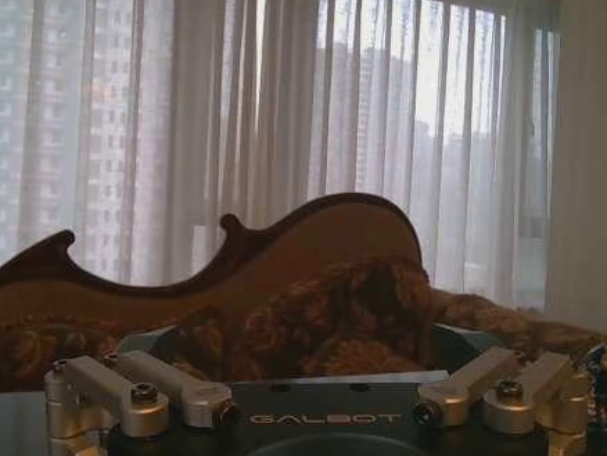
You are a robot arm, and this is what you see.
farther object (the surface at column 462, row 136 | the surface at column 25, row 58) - The surface at column 462, row 136.
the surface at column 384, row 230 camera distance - 2.16 m.
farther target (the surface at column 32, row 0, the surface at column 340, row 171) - The surface at column 340, row 171.
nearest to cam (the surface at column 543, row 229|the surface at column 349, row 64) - The surface at column 349, row 64.
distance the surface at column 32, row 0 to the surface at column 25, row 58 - 0.25 m.
